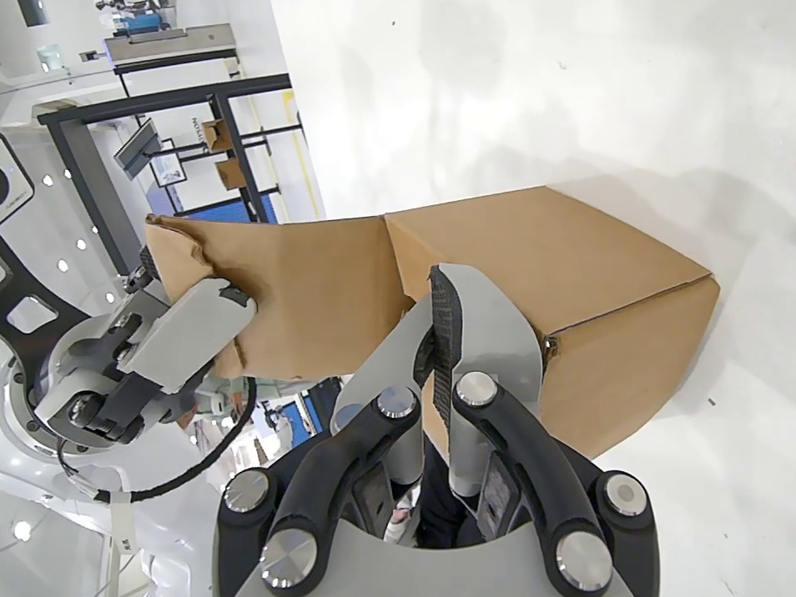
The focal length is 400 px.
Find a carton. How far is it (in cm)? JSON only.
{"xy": [617, 309], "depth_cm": 10.4}
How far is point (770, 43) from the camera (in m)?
0.090
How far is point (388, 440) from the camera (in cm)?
7.7
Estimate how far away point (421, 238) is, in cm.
13.3
